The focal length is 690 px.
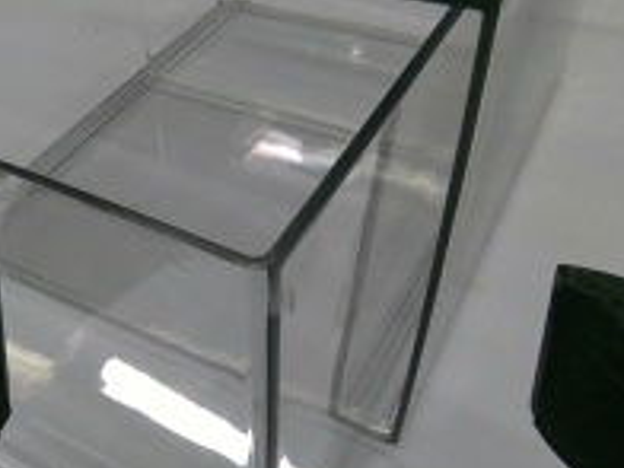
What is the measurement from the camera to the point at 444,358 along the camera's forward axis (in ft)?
0.62

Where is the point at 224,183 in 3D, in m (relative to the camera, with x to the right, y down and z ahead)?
(-0.030, -0.017, 0.235)

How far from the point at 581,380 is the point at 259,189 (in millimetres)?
153

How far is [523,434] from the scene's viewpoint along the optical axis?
173 mm

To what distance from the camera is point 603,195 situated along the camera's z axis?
0.790 ft

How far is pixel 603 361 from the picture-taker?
0.09m

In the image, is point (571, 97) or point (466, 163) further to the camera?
point (571, 97)

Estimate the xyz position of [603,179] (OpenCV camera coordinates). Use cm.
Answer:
(9.5, -1.7, 24.7)

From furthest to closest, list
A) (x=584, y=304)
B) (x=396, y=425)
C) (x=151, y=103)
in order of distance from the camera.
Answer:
(x=151, y=103) → (x=396, y=425) → (x=584, y=304)

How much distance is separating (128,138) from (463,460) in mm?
159

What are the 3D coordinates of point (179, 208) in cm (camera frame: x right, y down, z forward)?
(-4.4, -0.8, 22.4)

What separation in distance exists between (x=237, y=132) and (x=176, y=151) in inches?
0.95

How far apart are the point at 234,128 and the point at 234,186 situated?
3.2cm

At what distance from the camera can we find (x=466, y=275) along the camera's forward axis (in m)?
0.21

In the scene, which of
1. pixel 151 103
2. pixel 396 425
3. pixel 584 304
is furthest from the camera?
pixel 151 103

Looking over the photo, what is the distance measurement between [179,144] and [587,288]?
0.18 metres

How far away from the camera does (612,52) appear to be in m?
0.31

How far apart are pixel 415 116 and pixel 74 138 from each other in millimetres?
172

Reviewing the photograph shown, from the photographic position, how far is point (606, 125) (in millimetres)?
270

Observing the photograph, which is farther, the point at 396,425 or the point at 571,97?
the point at 571,97

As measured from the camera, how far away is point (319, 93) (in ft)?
0.90

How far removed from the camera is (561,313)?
0.10 m
